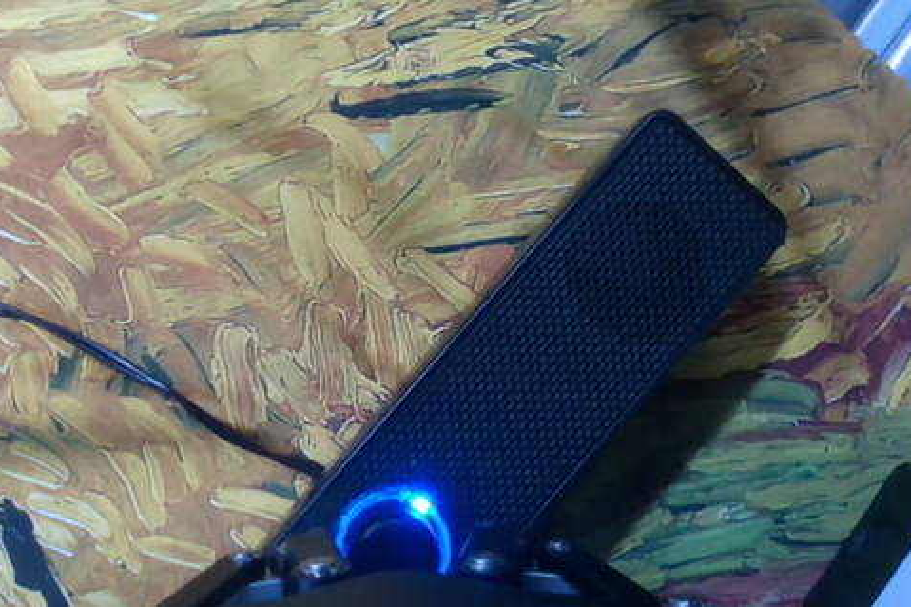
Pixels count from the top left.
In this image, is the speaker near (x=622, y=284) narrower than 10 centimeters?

Yes.

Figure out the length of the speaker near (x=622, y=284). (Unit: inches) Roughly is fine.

Around 6 inches long.

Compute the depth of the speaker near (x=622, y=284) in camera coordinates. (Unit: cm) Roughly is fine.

The camera is 26 centimeters from the speaker near (x=622, y=284).

